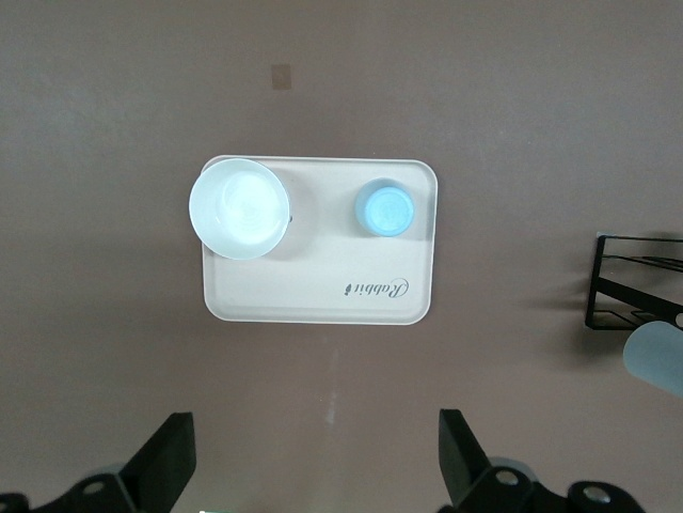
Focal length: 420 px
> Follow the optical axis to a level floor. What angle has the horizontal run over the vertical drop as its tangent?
10°
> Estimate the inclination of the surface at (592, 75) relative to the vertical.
90°
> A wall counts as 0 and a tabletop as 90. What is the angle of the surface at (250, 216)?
88°
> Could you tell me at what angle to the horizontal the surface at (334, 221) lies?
0°
